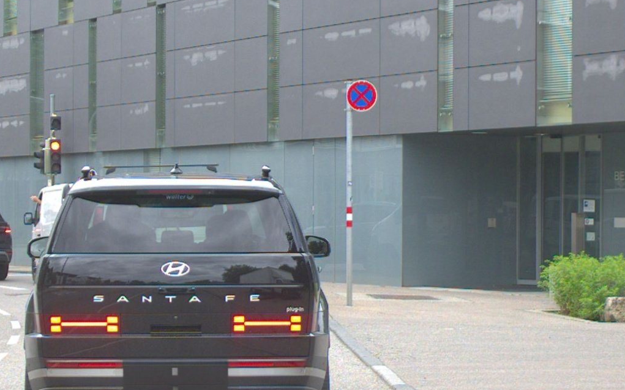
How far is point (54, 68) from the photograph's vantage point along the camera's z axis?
5457cm

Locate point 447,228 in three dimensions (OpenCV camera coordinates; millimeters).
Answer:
(2445, 616, 38284)

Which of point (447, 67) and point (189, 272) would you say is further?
point (447, 67)

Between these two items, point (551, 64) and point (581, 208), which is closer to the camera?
point (551, 64)

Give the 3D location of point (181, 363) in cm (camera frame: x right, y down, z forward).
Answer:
(-75, 95, 1189)

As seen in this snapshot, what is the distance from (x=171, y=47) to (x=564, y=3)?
49.9ft

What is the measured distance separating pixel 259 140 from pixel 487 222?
21.8ft

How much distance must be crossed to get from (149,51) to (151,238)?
3510 cm

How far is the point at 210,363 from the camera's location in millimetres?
11913

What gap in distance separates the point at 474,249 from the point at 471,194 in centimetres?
100

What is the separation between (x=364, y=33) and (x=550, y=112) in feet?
20.4

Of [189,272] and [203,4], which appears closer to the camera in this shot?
[189,272]

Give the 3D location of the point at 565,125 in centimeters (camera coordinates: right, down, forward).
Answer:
(404, -110, 3371)

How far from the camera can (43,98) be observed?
2150 inches

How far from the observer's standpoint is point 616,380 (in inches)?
702

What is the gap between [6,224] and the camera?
42513 mm

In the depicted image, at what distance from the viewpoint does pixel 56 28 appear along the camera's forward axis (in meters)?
54.2

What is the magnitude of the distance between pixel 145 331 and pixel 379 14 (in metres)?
27.7

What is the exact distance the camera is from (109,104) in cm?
5097

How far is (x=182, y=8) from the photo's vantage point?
156ft

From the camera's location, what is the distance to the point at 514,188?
128ft

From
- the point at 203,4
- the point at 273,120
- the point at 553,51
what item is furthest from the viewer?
the point at 203,4

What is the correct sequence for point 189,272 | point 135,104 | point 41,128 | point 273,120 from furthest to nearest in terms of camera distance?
point 41,128 → point 135,104 → point 273,120 → point 189,272
